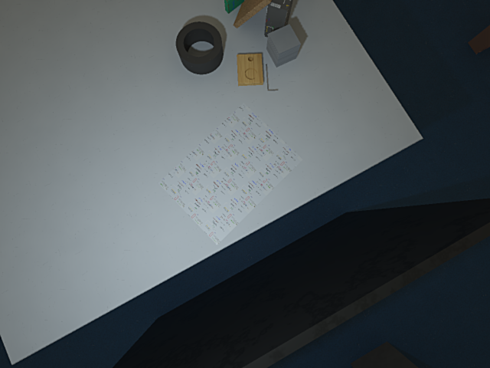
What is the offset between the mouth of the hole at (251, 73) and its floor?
0.6 centimetres
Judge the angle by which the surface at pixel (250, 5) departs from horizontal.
55 deg
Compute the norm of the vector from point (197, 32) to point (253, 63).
16.0 centimetres
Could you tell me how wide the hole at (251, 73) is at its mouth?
3.2 centimetres
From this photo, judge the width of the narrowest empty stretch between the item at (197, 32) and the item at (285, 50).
11.5 centimetres
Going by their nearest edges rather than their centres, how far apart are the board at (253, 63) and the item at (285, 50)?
2.2 centimetres
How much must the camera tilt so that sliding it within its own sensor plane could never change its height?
8 deg
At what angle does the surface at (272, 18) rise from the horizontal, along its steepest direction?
90 deg
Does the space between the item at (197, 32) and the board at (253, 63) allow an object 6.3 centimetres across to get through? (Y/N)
N
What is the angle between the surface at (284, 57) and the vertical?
0 deg
